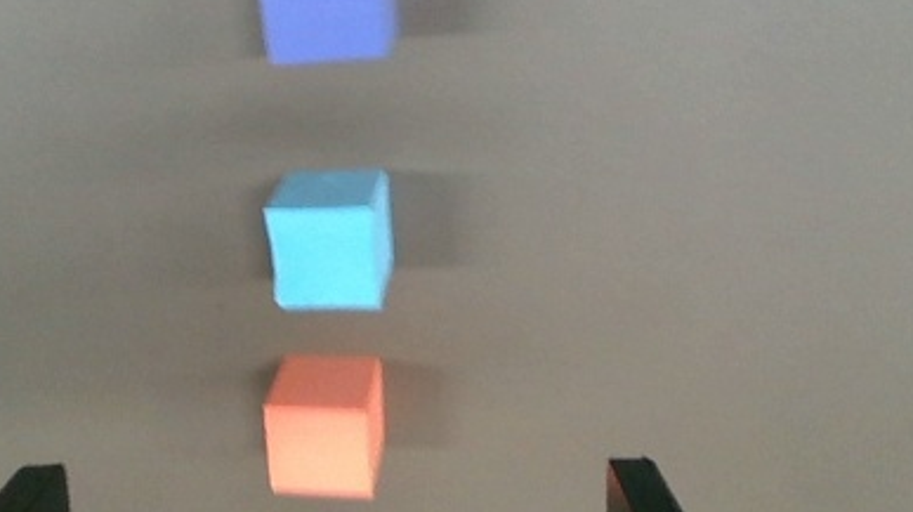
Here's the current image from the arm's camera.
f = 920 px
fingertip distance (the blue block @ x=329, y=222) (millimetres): 326
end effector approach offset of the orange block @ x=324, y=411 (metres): 0.355
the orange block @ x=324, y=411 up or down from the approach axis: down
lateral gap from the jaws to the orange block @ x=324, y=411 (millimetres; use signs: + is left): 30
